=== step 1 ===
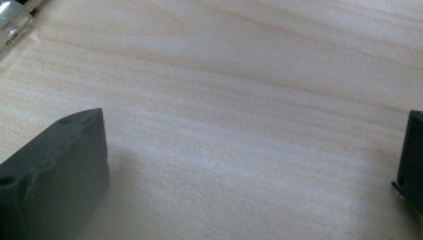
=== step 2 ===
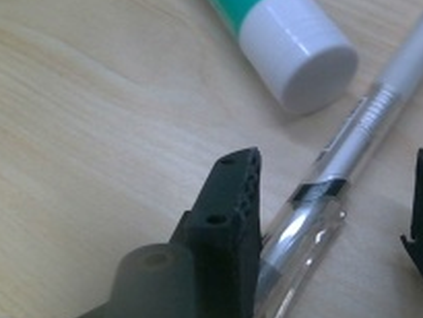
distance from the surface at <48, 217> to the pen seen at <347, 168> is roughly 8cm
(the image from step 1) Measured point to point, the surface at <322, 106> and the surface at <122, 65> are 7cm apart.
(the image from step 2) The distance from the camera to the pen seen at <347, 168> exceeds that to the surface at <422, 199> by 3cm.
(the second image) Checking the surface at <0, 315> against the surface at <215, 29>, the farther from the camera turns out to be the surface at <215, 29>.
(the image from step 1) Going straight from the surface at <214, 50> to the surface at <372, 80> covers 6cm.
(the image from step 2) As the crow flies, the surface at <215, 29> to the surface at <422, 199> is 10cm.
